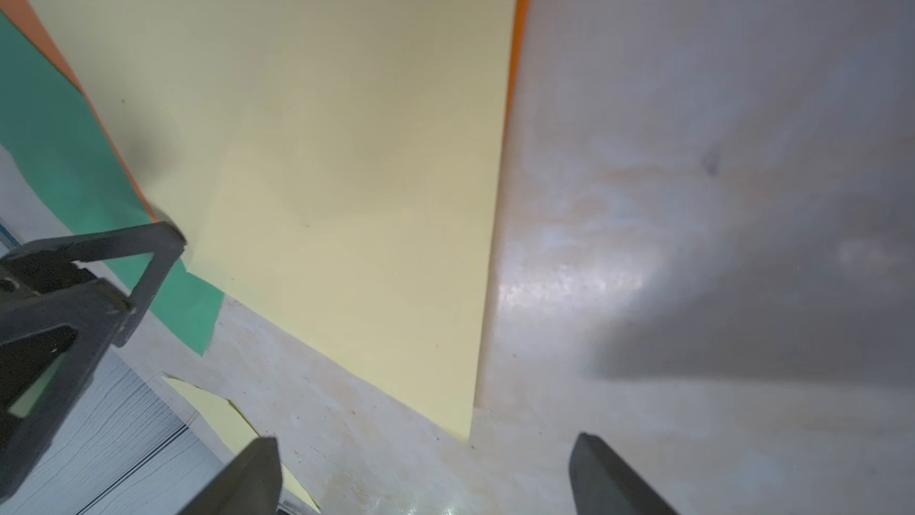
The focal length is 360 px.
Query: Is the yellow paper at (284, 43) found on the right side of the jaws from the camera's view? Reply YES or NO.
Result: NO.
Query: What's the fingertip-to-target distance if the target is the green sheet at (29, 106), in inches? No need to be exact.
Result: Approximately 11 in.
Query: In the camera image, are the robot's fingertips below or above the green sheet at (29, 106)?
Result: Below.
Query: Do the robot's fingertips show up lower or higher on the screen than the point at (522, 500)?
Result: Higher.
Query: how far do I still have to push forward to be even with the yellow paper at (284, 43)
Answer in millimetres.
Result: Approximately 42 mm.
